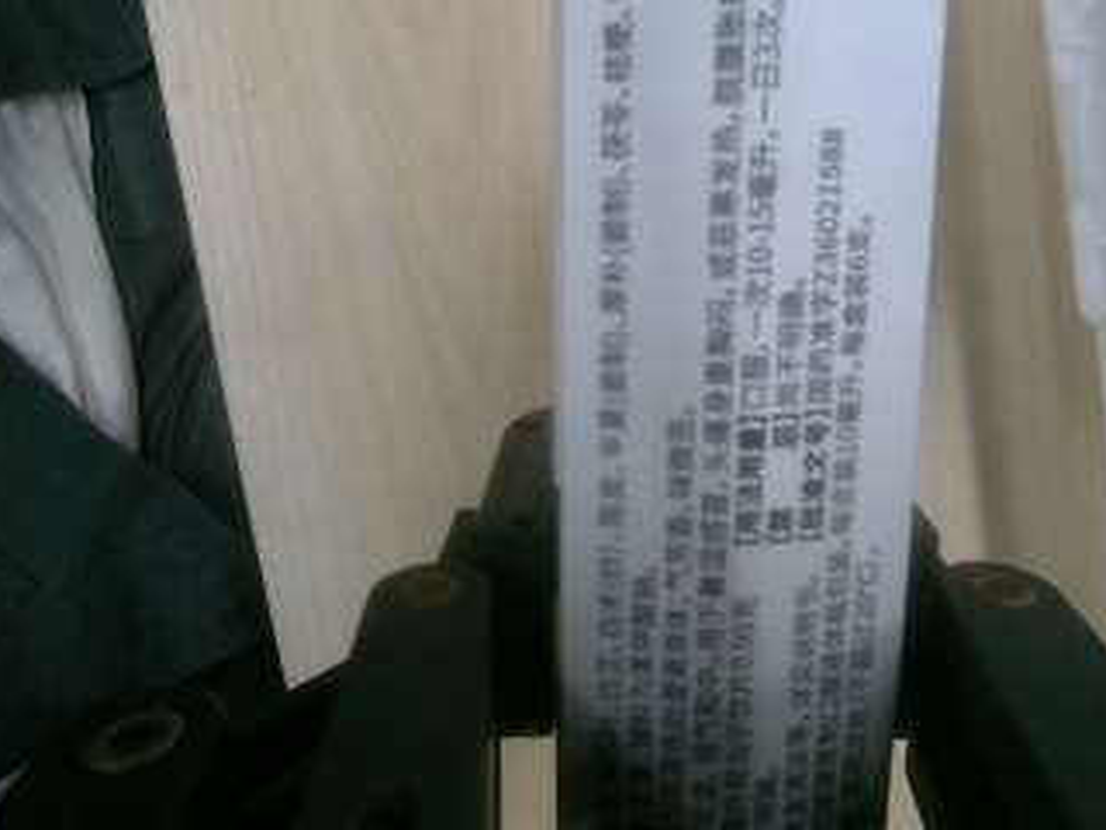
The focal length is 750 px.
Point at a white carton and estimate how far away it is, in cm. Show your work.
Position in the image: (751, 399)
Opposite edges: (554, 413), (917, 416)
Apparent size = sqrt((917 - 554)**2 + (416 - 413)**2) = 363 px
True size ~ 3.2 cm
Depth = focal length * true size / apparent size = 750 * 3.2 / 363 = 6.6 cm
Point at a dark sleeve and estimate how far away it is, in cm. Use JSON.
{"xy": [25, 520], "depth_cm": 24.9}
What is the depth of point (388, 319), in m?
0.184
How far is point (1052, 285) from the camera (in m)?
0.190
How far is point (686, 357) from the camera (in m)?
0.062
